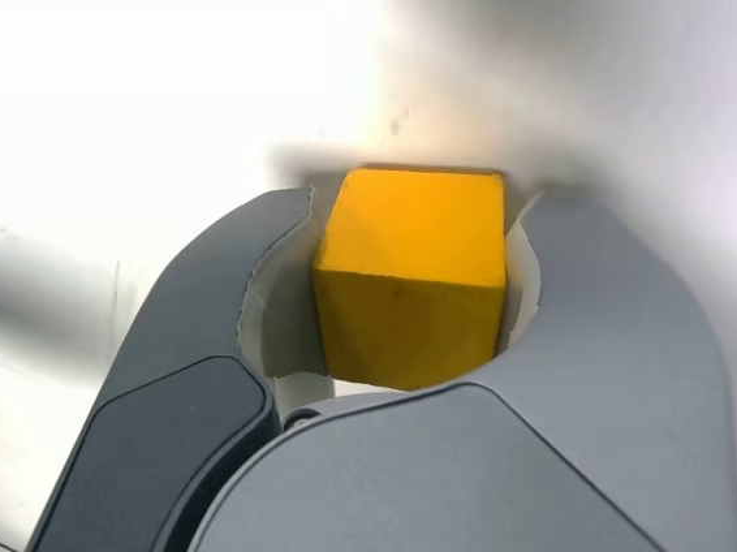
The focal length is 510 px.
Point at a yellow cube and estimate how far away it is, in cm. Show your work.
Location: (414, 272)
Endpoints: (313, 275), (505, 283)
Apparent size = sqrt((505 - 313)**2 + (283 - 275)**2) = 192 px
Actual size ~ 3.9 cm
Depth = focal length * actual size / apparent size = 510 * 3.9 / 192 = 10.4 cm
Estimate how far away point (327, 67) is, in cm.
12.9
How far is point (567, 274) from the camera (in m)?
0.079
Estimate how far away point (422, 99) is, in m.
0.128
